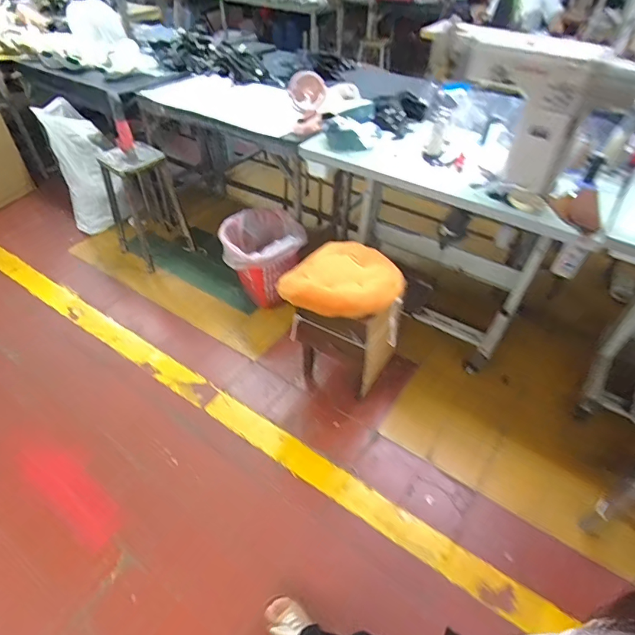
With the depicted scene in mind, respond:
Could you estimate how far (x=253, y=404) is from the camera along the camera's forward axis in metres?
1.731

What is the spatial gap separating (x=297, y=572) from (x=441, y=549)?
1.471 ft

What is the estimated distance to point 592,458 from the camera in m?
1.560

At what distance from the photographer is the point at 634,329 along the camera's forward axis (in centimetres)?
162.1

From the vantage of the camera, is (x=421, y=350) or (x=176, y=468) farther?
(x=421, y=350)

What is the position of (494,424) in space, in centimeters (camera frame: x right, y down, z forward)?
(68.6, 41.4, 163.3)

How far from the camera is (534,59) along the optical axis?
1098mm

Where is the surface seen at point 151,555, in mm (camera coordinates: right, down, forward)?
(-505, 727, 1289)

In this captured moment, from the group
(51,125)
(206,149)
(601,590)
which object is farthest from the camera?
(206,149)

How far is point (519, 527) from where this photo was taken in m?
1.364

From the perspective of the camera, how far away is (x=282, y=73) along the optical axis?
2.212m

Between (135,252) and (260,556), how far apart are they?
1694 mm

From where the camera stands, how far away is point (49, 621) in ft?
3.809

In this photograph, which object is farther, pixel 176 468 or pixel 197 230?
pixel 197 230

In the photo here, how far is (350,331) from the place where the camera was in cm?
137.1

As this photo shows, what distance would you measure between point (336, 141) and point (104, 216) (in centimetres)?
143.2

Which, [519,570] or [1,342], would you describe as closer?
[519,570]

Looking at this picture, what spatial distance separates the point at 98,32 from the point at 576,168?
94.28 inches

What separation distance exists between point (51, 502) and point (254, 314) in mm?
1033

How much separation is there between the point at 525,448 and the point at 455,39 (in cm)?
136.7

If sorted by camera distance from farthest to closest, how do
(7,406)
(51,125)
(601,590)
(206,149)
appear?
(206,149)
(51,125)
(7,406)
(601,590)

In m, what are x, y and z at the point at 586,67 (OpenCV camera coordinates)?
(0.654, -0.607, 1.025)

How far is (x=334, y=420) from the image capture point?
160.6cm
